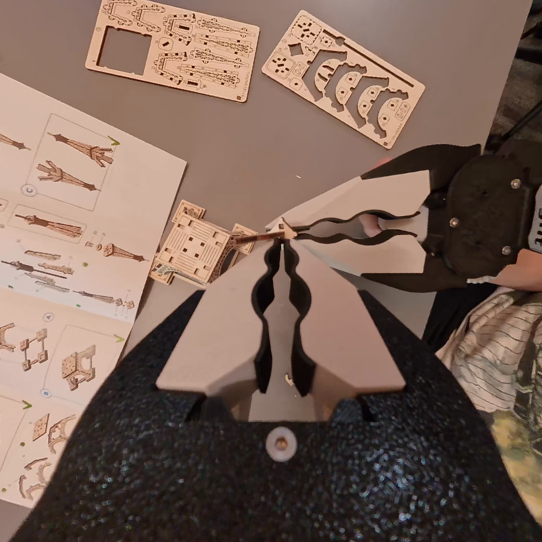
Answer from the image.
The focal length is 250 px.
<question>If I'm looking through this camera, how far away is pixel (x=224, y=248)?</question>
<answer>22.8 centimeters.</answer>
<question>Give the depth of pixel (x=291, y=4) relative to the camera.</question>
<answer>28.5 centimeters from the camera.</answer>
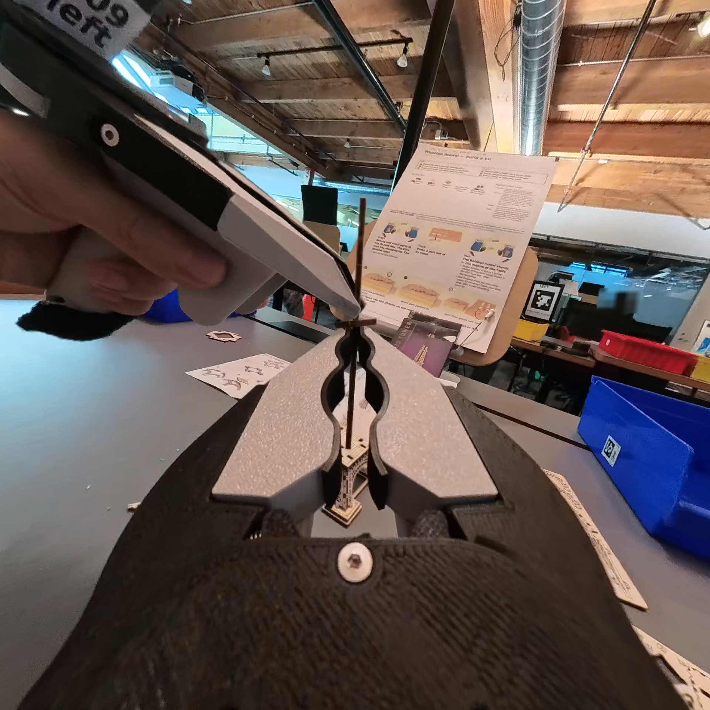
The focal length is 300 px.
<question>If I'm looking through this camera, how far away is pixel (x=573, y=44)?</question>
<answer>301.5 centimeters.</answer>
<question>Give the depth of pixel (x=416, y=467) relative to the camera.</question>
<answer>6.9 centimeters from the camera.</answer>
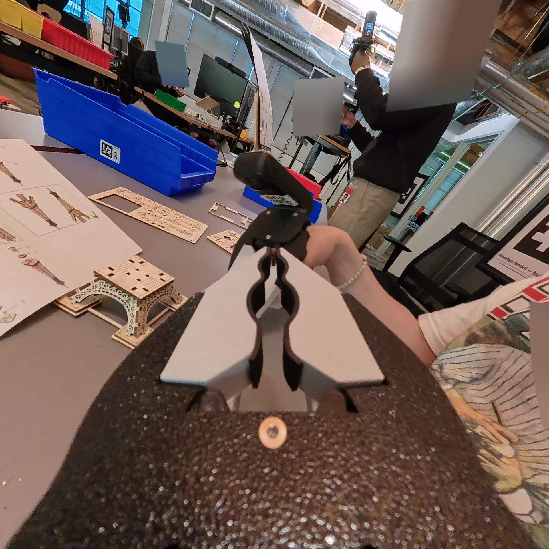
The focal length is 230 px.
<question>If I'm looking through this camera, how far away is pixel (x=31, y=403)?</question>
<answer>14.2 centimeters.</answer>
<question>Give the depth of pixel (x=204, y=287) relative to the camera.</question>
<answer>30.5 centimeters from the camera.</answer>
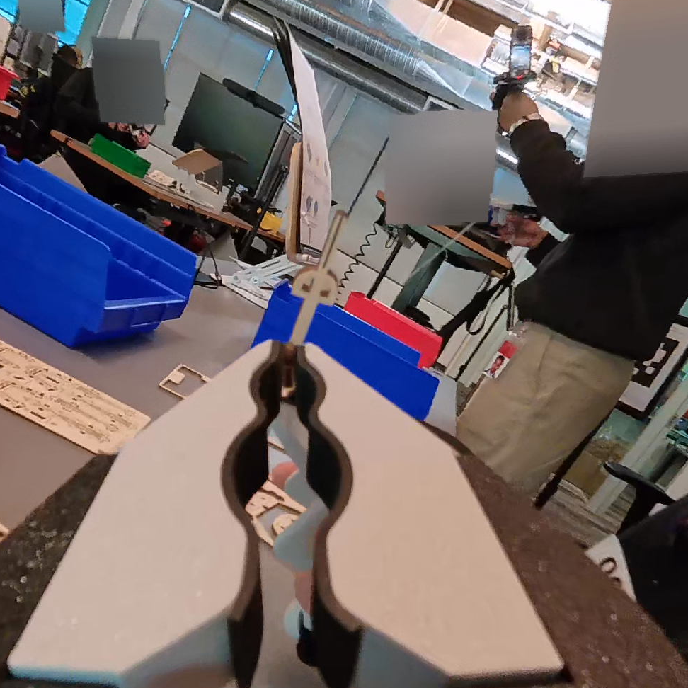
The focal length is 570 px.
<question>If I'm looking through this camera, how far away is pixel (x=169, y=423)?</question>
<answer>10.1 centimeters.</answer>
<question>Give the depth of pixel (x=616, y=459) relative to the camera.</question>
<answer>471.1 centimeters from the camera.</answer>
